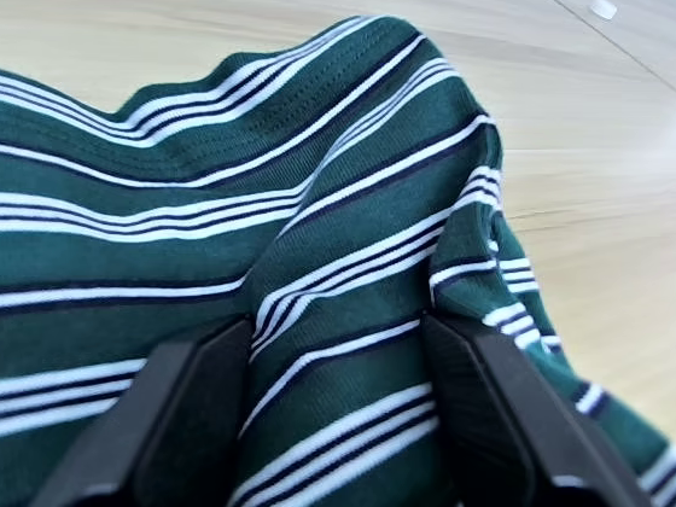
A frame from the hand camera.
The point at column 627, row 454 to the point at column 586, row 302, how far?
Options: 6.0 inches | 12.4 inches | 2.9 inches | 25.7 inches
2.9 inches
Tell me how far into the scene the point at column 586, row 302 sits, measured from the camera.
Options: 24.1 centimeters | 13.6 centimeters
13.6 centimeters
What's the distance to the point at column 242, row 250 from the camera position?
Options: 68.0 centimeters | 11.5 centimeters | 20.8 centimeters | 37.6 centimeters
11.5 centimeters
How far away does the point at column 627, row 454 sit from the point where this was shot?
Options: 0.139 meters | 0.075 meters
0.075 meters
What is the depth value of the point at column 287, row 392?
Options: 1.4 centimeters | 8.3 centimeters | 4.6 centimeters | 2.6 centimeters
8.3 centimeters
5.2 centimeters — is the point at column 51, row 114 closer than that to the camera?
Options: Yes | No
No
